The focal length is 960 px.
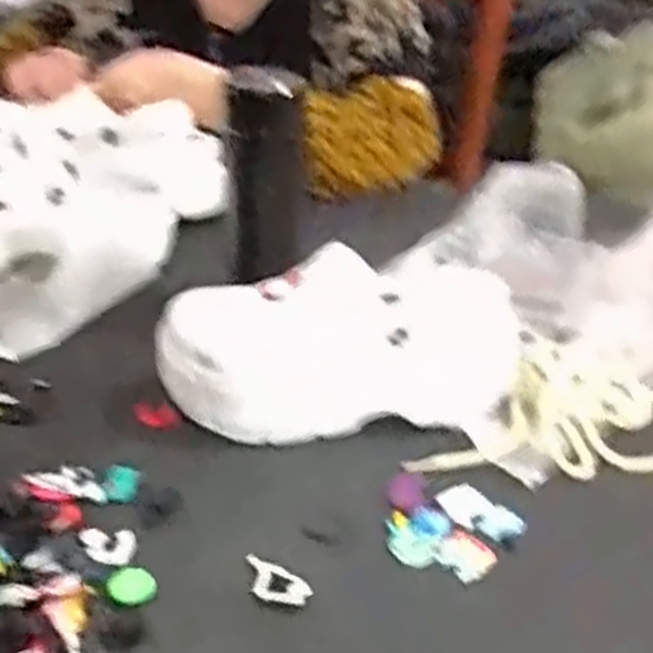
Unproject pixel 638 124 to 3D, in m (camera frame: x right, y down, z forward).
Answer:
(0.812, -0.516, 2.527)

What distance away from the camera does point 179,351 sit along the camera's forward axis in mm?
654

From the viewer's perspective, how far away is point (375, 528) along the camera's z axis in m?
0.587

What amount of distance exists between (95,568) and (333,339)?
21.4 centimetres

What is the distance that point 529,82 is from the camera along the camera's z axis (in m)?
2.756

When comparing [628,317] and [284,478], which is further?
[628,317]

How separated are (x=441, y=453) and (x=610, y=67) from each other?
6.920 ft

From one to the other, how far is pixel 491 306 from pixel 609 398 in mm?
112

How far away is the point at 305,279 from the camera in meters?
0.657

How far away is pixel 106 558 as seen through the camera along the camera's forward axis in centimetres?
56.5

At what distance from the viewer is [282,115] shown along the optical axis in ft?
2.530

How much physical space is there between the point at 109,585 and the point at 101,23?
2.793ft

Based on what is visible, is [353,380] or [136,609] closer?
[136,609]

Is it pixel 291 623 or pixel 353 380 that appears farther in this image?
pixel 353 380

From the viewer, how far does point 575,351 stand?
74.5 centimetres

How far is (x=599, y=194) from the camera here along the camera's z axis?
102.87 inches

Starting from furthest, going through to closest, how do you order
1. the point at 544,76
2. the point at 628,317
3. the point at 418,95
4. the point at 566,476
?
1. the point at 544,76
2. the point at 418,95
3. the point at 628,317
4. the point at 566,476

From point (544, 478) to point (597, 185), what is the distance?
215.0 cm

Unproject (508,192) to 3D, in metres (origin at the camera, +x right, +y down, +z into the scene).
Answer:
(0.180, -0.129, 0.960)

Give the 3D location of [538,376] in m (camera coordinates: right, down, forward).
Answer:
(0.152, 0.037, 0.680)

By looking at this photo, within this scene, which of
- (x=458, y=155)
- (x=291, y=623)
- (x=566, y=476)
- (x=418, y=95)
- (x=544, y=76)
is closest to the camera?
(x=291, y=623)

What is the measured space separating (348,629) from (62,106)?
63.2 cm

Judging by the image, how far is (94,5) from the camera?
3.977 feet
